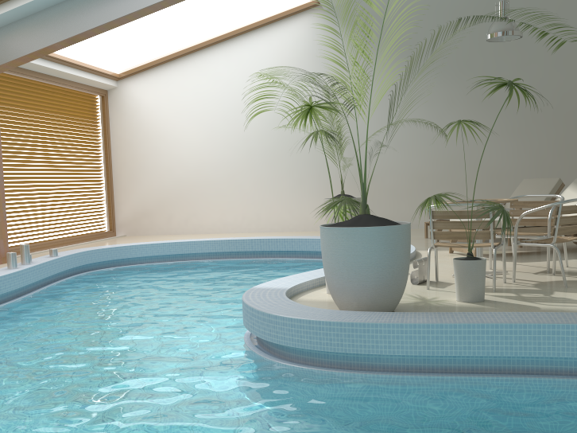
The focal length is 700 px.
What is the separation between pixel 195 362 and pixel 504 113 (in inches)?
380

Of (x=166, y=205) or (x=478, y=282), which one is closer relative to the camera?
(x=478, y=282)

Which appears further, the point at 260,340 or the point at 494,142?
the point at 494,142

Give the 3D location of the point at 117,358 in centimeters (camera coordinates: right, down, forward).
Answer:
(-126, 104, 507)

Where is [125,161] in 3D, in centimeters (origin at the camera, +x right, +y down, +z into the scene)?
(-337, -114, 1440)

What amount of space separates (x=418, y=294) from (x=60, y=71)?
28.1ft

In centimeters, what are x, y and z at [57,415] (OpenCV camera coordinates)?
(-128, 110, 380)

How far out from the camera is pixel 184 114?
1408cm

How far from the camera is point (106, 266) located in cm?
1094

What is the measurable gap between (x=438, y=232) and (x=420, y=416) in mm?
2768

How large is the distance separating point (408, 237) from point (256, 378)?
59.7 inches

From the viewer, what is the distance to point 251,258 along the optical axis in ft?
38.1

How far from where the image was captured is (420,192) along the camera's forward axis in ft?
43.6

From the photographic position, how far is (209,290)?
828 cm

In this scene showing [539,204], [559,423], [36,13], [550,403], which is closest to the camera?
[559,423]

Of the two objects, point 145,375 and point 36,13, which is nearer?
point 145,375

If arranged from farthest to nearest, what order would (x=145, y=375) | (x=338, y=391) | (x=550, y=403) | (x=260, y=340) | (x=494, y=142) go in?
(x=494, y=142) → (x=260, y=340) → (x=145, y=375) → (x=338, y=391) → (x=550, y=403)

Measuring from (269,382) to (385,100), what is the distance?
9700 mm

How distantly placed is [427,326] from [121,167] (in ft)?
36.3

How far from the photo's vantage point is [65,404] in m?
4.00

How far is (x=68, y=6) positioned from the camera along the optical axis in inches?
359

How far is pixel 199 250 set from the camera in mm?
11541

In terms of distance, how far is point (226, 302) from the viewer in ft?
24.3
